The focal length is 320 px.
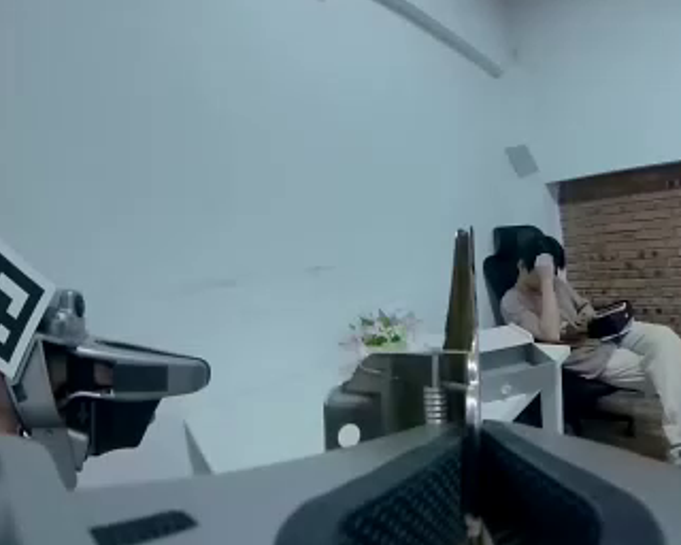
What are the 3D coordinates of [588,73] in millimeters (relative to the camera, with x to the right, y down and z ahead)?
(1340, -1231, 1306)

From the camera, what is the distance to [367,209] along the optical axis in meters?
1.12

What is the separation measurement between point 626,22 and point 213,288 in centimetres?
237.6

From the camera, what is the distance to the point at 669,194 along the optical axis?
1110 millimetres

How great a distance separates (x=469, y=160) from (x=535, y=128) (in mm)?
676

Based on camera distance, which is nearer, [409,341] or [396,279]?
[409,341]

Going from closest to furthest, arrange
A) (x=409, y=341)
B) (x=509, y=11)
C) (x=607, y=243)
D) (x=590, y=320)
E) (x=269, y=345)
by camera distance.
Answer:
1. (x=409, y=341)
2. (x=269, y=345)
3. (x=590, y=320)
4. (x=607, y=243)
5. (x=509, y=11)

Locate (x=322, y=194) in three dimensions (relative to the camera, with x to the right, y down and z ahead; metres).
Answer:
(-0.062, -0.239, 1.034)

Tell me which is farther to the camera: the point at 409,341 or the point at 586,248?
the point at 586,248

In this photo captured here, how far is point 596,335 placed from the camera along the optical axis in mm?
1040

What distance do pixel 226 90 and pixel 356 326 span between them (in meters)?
0.74

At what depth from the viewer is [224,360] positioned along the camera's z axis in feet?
2.79

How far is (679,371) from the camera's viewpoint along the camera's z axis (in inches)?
25.94

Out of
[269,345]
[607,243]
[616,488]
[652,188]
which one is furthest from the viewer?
[607,243]

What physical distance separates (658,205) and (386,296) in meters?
1.64

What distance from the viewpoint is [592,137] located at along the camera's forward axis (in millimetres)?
1350

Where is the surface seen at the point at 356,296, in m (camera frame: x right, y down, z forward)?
(0.050, 0.080, 1.080)

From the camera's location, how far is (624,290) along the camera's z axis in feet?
4.59

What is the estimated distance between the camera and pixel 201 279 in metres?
0.84

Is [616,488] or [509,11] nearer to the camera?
[616,488]

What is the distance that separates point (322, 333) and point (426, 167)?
807 mm

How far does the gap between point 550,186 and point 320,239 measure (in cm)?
157.8

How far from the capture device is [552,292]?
3.607 feet
